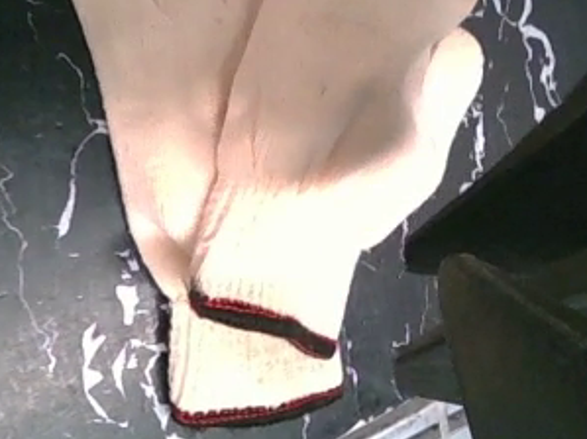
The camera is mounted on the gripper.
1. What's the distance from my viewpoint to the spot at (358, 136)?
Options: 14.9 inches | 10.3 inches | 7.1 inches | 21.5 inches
10.3 inches
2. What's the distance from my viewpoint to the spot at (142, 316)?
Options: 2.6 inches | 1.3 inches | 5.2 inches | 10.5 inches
10.5 inches
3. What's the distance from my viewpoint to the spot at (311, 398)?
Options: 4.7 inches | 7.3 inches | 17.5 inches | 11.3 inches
11.3 inches
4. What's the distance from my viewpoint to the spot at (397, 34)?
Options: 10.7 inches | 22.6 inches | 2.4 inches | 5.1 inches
10.7 inches
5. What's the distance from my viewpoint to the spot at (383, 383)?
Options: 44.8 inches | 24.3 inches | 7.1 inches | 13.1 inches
13.1 inches
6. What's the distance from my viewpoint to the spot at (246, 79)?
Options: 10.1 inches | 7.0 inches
10.1 inches
